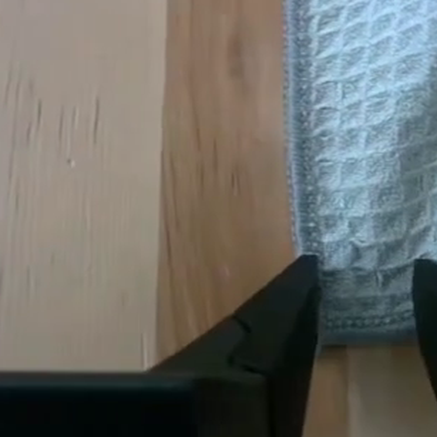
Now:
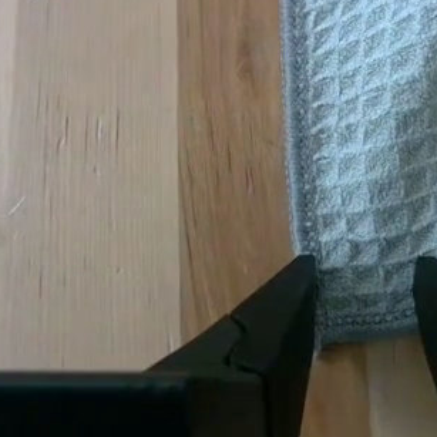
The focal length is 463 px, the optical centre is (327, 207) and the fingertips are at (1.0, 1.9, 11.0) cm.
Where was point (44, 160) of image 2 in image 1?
[12, 147]
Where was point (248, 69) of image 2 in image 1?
[238, 68]
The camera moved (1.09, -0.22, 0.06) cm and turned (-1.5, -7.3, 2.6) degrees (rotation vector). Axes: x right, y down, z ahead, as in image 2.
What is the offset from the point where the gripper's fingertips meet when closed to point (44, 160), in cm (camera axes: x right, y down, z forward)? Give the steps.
In image 1: (12, 147)
Lens distortion: small
With the camera's turn undone = (12, 147) rotated by (1.5, 7.3, -2.6) degrees = (89, 152)
Shift in x = 89 - 44 = 45 px
Pixels from centre = 89 - 327 = -238 px
Depth = (focal length · move right - pixels from centre · move ahead) / shift = (463 · 1.09 - (-238) · 0.06) / 45 = (504.67 - (-14.28)) / 45 = 518.95 / 45 = 11.5 cm
Right of the camera = (x - centre x) · depth / focal length = (44 - 327) · 11.5 / 463 = -7.0 cm
Down from the camera = (y - centre y) · depth / focal length = (160 - 207) · 11.5 / 463 = -1.2 cm
Offset = (right, down, depth) - fingertips = (-7.0, -1.2, 11.5) - (1.0, 1.9, 11.0) = (-8.0, -3.1, 0.5) cm
Between the fingers? no
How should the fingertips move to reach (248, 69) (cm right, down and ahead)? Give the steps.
In image 1: (238, 68)
Lens distortion: small
With the camera's turn undone = (238, 68) rotated by (1.5, 7.3, -2.6) degrees = (291, 60)
Shift in x = 291 - 248 = 43 px
Pixels from centre = 291 - 327 = -36 px
Depth = (focal length · move right - pixels from centre · move ahead) / shift = (463 · 1.09 - (-36) · 0.06) / 43 = (504.67 - (-2.16)) / 43 = 506.83 / 43 = 11.8 cm
Right of the camera = (x - centre x) · depth / focal length = (248 - 327) · 11.8 / 463 = -2.0 cm
Down from the camera = (y - centre y) · depth / focal length = (69 - 207) · 11.8 / 463 = -3.5 cm
Offset = (right, down, depth) - fingertips = (-2.0, -3.5, 11.8) - (1.0, 1.9, 11.0) = (-3.0, -5.4, 0.8) cm
Between the fingers? no
